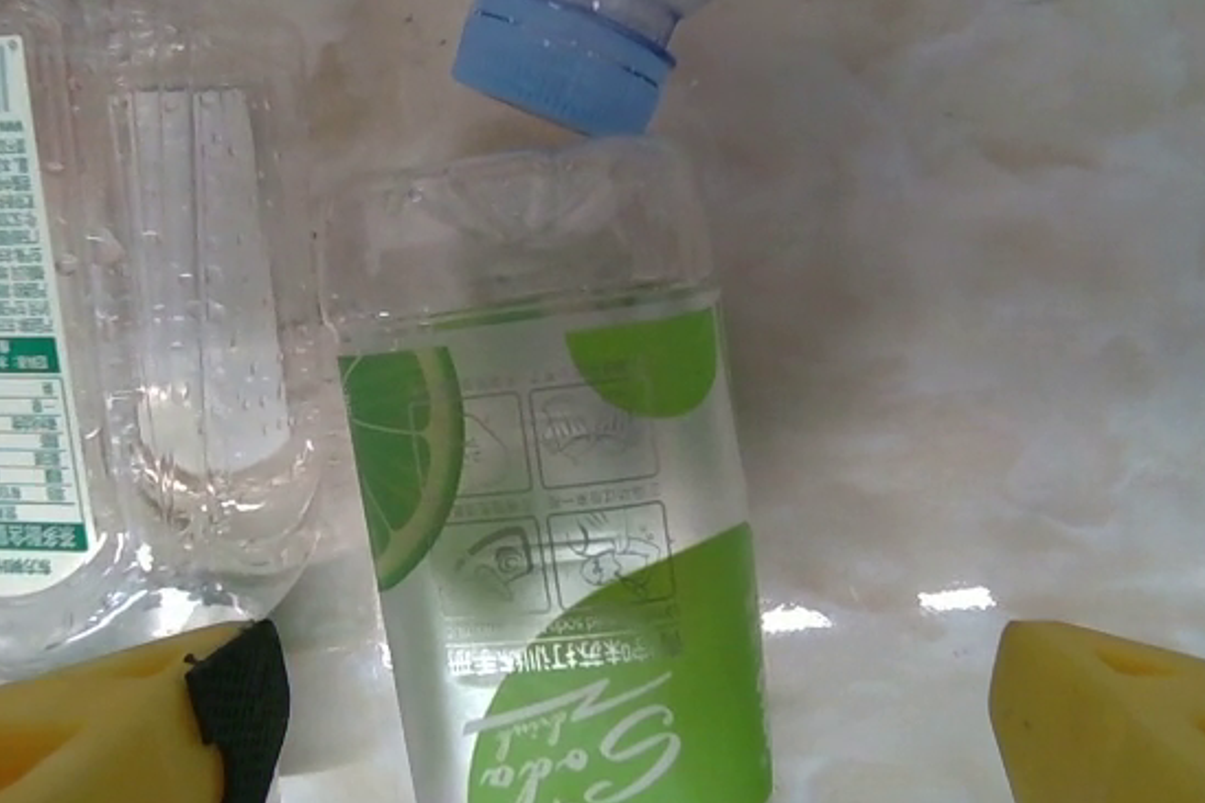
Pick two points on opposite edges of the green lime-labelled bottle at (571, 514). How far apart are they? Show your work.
Physical size ≈ 5.3 cm
Opposite edges: (370, 543), (744, 490)
Apparent size = √((744 − 370)² + (543 − 490)²) = 378 px
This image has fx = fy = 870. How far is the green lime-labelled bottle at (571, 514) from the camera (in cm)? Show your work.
Depth = focal length × physical size ÷ apparent size = 870 × 5.3 ÷ 378 = 12.2 cm
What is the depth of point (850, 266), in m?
0.163
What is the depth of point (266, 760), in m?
0.091
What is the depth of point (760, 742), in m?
0.124
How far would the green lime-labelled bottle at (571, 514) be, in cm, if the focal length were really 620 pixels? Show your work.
Depth = focal length × physical size ÷ apparent size = 620 × 5.3 ÷ 378 = 8.7 cm
